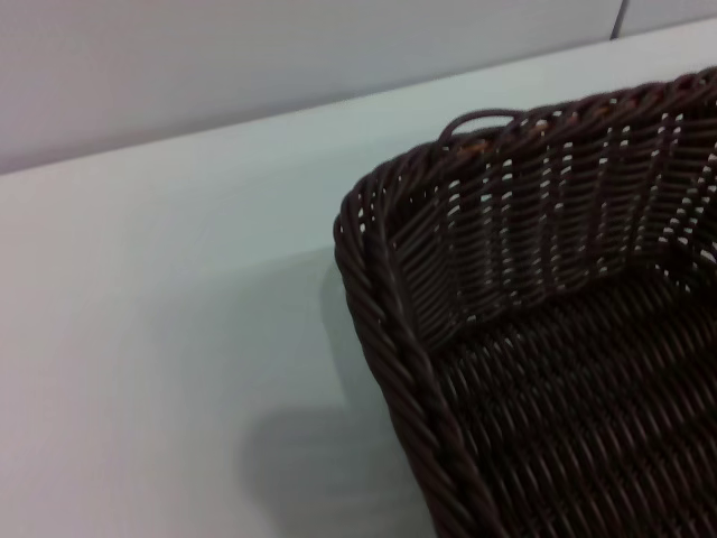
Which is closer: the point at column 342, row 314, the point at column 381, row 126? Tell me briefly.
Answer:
The point at column 342, row 314.
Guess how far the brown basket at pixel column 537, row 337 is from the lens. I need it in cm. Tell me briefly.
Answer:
Maybe 36.3 cm.
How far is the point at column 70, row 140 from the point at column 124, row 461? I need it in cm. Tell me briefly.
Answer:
roughly 20.1 cm
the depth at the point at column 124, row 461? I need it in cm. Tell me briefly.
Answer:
Roughly 33.2 cm from the viewpoint.
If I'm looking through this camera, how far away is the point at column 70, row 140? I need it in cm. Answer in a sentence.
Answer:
That's 41.8 cm.
